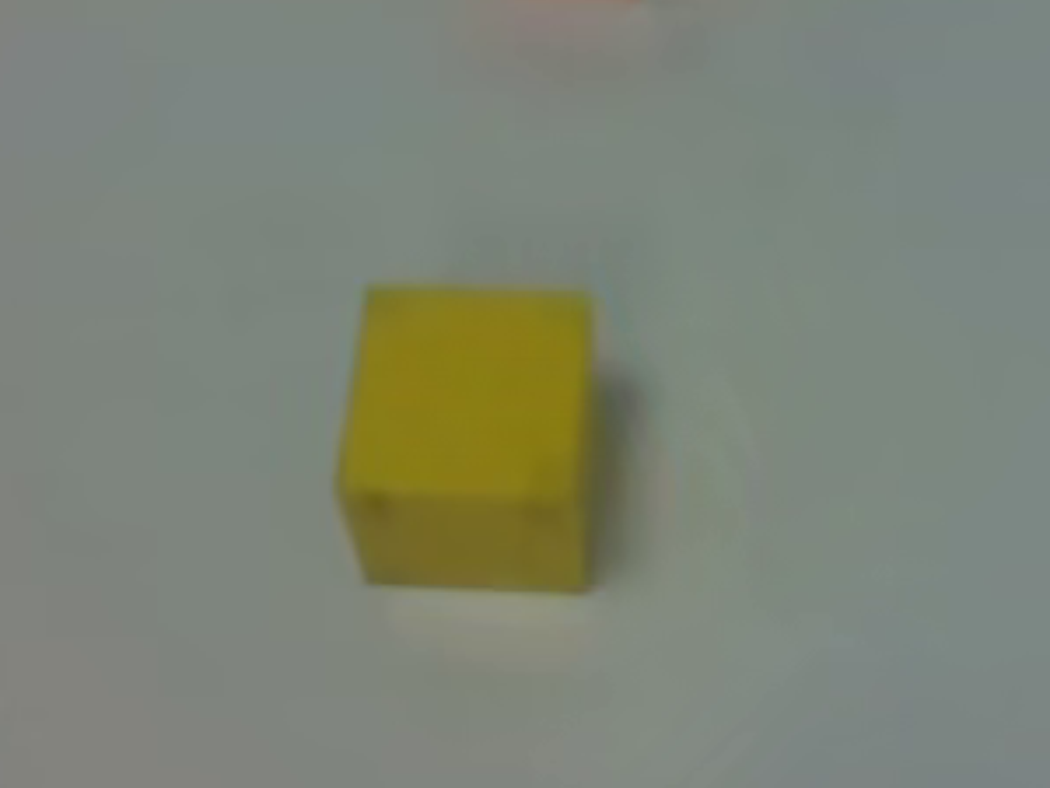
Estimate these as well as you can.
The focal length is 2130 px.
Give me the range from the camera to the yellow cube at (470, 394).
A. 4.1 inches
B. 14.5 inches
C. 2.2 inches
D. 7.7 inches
B.
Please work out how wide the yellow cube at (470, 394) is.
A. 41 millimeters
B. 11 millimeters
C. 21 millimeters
A.
